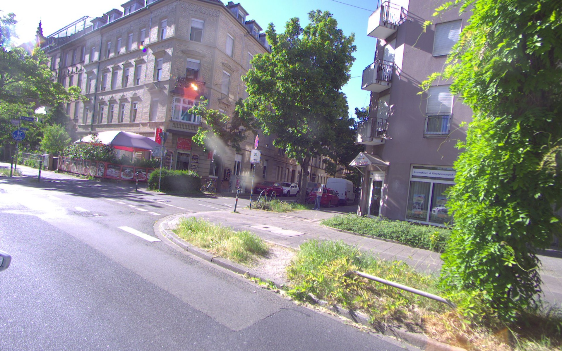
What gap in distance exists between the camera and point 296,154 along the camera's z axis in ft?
56.9

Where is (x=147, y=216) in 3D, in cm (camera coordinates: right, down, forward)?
(-417, 98, 896)

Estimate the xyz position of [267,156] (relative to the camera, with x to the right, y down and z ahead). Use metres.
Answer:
(-1.83, -3.25, 36.85)

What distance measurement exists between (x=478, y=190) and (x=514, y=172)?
47 centimetres

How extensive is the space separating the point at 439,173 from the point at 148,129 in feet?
78.6

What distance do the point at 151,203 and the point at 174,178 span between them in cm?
587

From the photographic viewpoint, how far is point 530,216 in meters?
3.32

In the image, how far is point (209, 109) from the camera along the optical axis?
877 inches

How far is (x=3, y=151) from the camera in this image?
33.4 metres

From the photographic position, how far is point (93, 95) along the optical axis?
3364cm

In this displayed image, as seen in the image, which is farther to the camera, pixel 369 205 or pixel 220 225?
pixel 369 205

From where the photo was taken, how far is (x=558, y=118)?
11.3 feet

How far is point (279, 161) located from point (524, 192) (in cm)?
3675

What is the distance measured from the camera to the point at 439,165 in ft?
42.8

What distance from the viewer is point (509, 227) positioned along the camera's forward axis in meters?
3.32

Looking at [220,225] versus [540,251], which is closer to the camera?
[540,251]

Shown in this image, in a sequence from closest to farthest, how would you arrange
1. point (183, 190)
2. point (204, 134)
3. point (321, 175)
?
point (183, 190), point (204, 134), point (321, 175)

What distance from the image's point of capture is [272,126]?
47.2 ft

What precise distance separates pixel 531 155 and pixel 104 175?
69.1ft

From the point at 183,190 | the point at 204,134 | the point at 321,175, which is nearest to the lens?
the point at 183,190

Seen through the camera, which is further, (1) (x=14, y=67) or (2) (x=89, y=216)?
(1) (x=14, y=67)

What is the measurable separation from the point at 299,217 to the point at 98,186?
38.9ft

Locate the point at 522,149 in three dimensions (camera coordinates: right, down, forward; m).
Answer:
(2.78, -0.37, 3.34)
